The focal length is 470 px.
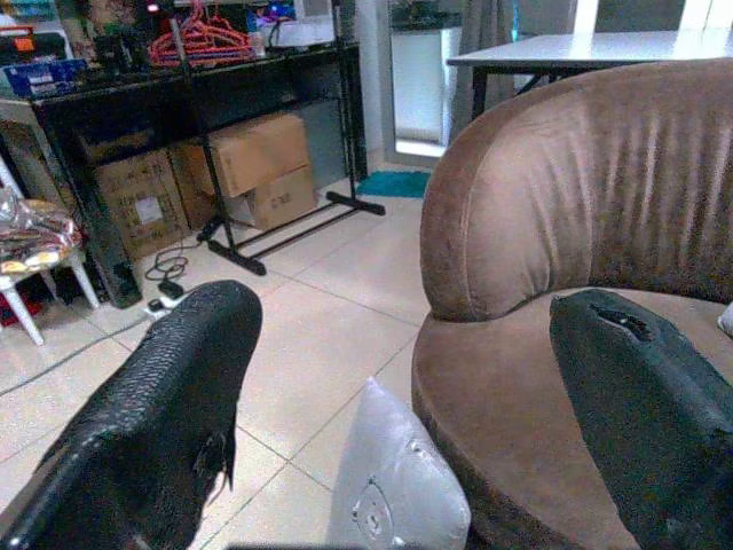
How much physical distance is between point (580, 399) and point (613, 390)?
0.042ft

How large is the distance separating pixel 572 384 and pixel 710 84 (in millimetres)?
910

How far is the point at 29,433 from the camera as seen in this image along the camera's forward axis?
1.139m

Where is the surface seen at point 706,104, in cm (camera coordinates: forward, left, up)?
(75.9, -54.1, 28.0)

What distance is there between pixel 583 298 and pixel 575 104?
0.837m

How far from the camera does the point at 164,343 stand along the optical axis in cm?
7.1

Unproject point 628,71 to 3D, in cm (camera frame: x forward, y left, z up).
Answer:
(82.7, -45.2, 36.5)

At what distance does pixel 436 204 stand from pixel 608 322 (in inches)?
26.48

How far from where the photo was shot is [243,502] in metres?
0.948

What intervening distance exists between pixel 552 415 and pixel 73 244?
1.431 meters

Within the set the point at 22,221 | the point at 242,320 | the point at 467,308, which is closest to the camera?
the point at 242,320

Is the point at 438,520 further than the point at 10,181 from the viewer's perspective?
No

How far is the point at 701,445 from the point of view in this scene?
0.198 ft

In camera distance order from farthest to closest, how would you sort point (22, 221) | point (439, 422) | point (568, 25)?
point (568, 25)
point (22, 221)
point (439, 422)

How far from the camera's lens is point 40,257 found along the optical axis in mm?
1351

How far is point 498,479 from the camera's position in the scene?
22.26 inches

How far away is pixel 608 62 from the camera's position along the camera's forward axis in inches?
37.41

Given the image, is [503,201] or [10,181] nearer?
[503,201]

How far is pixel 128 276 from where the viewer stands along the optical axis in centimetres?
158.4

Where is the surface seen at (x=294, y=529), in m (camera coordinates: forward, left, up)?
(0.891, 0.152, -0.486)

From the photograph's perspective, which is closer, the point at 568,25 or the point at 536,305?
the point at 536,305

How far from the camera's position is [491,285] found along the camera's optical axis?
76.4cm

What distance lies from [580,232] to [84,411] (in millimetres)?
868
